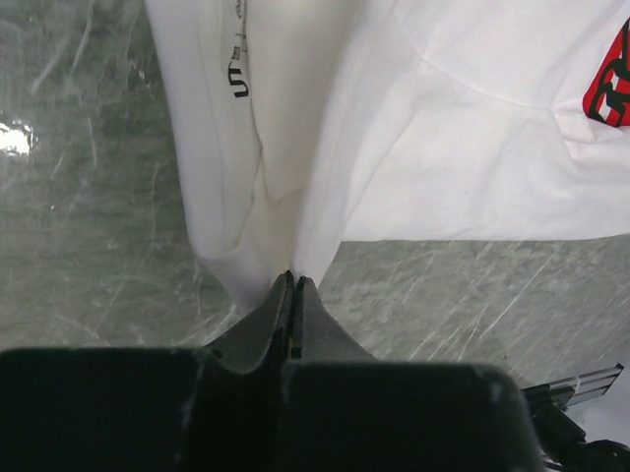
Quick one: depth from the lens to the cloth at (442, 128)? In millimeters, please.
approximately 228 millimeters

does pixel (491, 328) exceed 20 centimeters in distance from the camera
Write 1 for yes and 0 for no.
1

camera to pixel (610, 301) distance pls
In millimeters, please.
approximately 530 millimeters

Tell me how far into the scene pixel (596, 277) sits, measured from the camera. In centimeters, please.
approximately 46.8 centimeters

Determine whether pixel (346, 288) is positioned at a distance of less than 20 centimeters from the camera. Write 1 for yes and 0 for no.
0

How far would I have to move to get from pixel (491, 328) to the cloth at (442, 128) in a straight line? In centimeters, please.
approximately 26.4 centimeters

